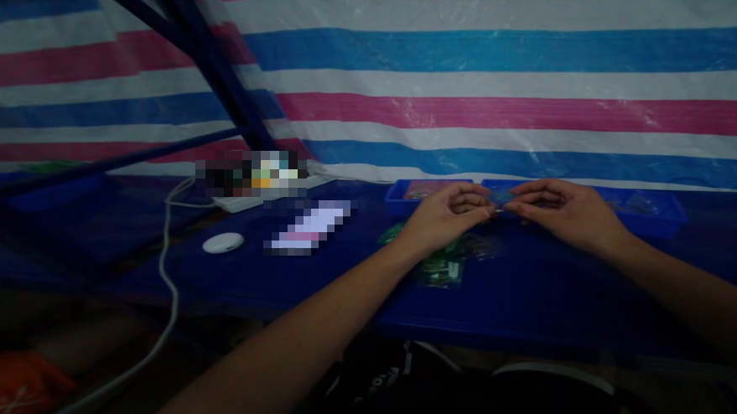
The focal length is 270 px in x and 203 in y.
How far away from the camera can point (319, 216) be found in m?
0.505

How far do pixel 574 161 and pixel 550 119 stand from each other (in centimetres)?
12.9

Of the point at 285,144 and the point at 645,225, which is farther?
the point at 285,144

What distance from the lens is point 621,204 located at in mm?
325

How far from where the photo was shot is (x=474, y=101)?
0.468 meters

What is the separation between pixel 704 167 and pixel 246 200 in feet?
2.957

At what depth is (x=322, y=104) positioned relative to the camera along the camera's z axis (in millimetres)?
619

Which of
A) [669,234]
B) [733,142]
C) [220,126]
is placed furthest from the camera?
[220,126]

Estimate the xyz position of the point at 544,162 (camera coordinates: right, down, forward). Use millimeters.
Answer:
(354, -123, 482)

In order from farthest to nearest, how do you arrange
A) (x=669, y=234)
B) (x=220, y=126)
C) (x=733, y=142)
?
(x=220, y=126) > (x=733, y=142) > (x=669, y=234)

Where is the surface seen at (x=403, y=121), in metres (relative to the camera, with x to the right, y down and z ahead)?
(0.069, -0.222, 0.531)

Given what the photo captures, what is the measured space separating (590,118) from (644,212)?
253 mm

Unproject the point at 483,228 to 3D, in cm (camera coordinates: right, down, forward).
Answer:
(17.4, 4.5, 39.2)

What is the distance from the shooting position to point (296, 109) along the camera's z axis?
0.665 m

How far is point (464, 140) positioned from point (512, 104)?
0.123 m

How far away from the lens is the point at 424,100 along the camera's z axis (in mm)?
497

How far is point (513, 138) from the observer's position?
0.480m

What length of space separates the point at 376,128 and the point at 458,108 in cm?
18.2

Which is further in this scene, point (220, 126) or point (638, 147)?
point (220, 126)

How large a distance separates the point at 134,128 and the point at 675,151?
4.079 ft

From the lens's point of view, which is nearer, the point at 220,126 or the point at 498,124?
the point at 498,124

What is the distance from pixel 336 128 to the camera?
0.658m

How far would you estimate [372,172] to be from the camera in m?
0.686
